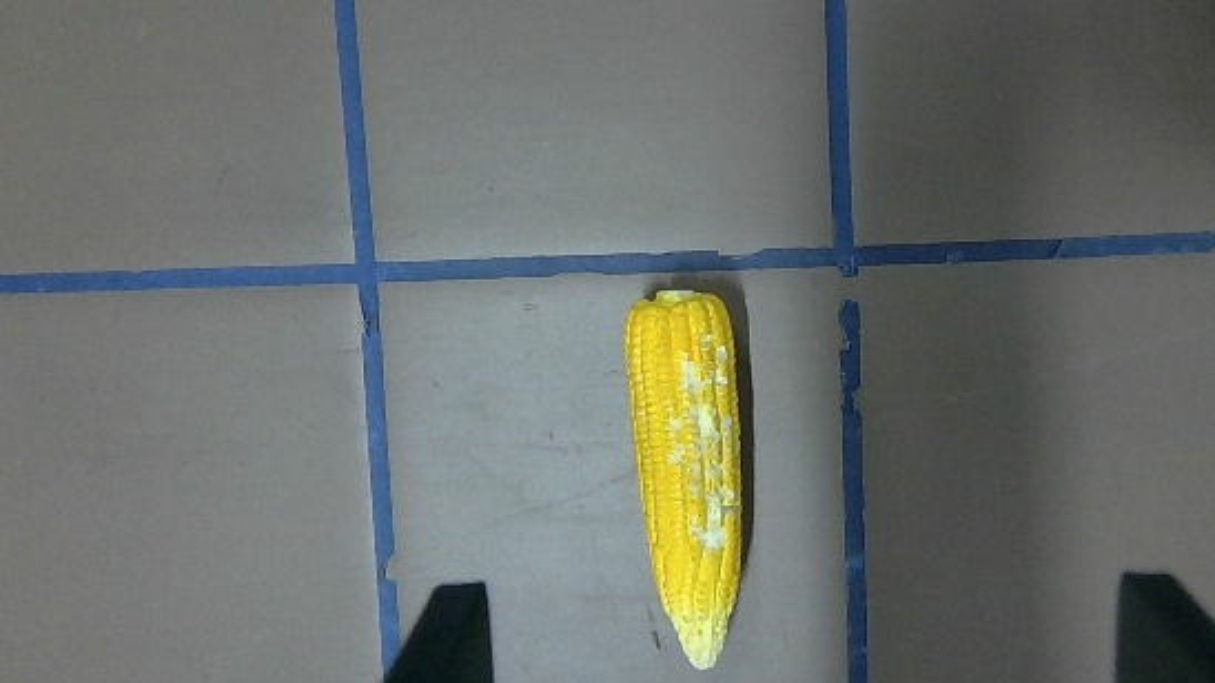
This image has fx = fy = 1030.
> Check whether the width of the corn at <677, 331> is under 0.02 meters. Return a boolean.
false
